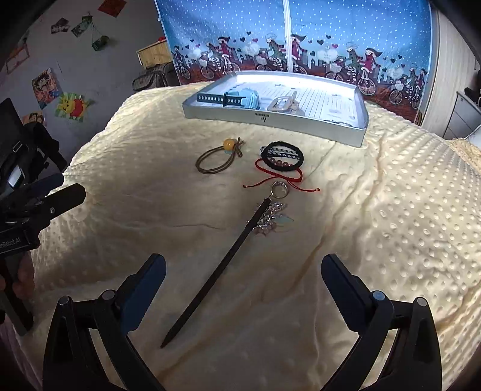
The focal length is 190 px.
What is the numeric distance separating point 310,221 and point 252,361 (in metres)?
0.142

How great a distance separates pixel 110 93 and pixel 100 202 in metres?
2.197

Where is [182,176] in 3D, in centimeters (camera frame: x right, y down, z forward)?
(-7.8, -3.5, 23.5)

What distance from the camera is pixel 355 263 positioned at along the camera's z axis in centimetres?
14.4

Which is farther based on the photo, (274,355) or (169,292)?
(169,292)

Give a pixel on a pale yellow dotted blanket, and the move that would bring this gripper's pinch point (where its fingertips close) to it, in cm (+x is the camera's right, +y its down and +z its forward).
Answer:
[391, 210], offset (18.8, -2.6, 4.8)

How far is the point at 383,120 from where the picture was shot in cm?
27.4

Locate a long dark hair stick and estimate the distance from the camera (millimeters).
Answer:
(216, 271), 156 millimeters

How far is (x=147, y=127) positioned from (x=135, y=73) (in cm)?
231.4

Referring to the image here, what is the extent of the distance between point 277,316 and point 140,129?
0.379 meters

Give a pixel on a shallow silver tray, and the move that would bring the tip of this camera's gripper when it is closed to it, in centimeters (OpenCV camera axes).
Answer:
[271, 118], offset (4.5, -17.1, 13.9)

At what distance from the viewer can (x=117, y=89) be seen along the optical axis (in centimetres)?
150.0

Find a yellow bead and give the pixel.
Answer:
[229, 144]

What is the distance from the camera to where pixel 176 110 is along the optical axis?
0.356 metres

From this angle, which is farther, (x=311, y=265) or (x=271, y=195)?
(x=271, y=195)

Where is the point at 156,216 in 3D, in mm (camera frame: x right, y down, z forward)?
(-99, 16, 198)

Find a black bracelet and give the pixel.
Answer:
(283, 157)

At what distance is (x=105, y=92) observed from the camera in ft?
4.564

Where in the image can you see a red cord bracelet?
[277, 175]

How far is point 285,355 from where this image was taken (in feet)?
0.299

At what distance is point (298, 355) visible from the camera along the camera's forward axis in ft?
0.289

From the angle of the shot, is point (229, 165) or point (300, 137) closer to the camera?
point (229, 165)

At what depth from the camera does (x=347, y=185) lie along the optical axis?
20.3 cm
